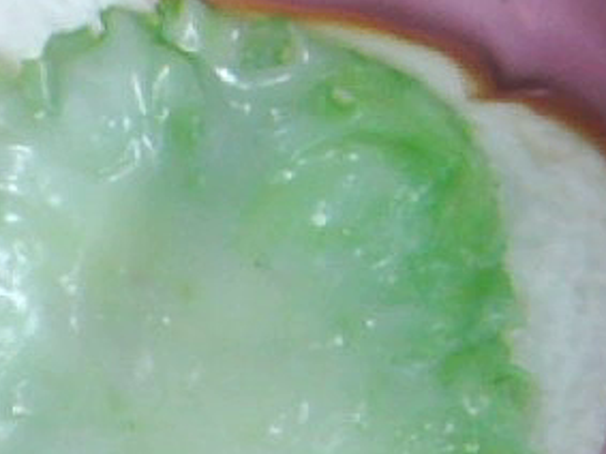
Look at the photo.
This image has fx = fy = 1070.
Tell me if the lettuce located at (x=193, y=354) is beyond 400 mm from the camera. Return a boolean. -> False
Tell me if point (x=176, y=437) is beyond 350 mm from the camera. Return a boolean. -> False
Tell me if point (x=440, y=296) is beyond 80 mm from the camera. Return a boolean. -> True
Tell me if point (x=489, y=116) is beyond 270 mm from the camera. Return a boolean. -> False
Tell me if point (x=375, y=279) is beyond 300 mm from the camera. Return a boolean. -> False
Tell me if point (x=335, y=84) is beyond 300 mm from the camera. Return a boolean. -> False
